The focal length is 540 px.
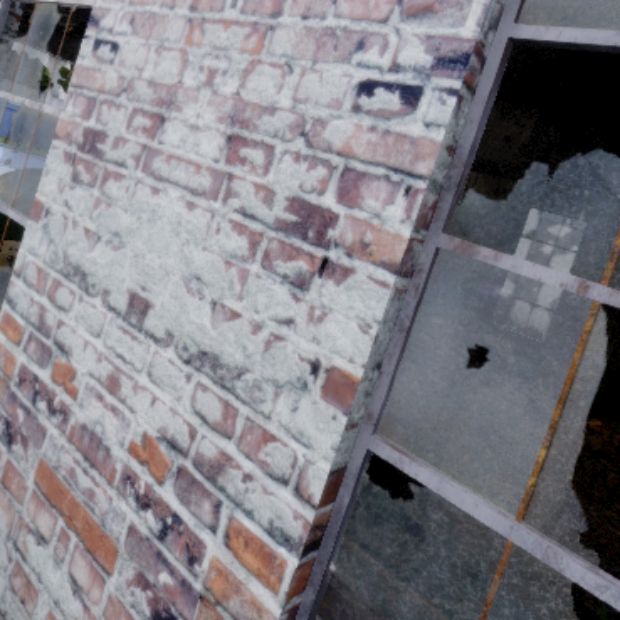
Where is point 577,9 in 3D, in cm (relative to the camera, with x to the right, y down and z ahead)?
(197, -221, 360)

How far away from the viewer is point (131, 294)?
2715mm

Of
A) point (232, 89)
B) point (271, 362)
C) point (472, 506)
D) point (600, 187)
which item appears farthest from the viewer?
point (600, 187)

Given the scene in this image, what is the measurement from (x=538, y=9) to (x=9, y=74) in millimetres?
47611

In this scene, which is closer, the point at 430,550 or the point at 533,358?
the point at 430,550

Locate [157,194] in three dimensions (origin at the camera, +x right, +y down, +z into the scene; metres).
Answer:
(-0.75, -0.59, 2.64)

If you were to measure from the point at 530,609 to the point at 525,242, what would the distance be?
20647mm

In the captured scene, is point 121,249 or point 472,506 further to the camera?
point 121,249

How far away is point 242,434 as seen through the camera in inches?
88.2

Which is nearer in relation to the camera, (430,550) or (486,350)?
(430,550)

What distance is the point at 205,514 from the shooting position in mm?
2346

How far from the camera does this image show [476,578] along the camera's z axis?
467 centimetres

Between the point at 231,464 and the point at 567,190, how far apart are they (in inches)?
445

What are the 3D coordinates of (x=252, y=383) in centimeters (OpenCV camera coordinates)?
(-22, 28, 222)

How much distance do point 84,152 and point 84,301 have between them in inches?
34.2

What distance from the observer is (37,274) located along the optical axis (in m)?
3.27

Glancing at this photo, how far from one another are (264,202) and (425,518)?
432 centimetres

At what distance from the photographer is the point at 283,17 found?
2186mm

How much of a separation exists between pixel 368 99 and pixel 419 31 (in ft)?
0.98

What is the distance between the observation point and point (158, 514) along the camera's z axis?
8.25ft

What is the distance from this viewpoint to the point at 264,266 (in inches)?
86.6

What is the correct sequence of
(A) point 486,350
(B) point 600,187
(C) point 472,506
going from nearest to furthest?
(C) point 472,506 < (B) point 600,187 < (A) point 486,350

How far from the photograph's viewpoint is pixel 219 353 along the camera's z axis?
7.66 feet
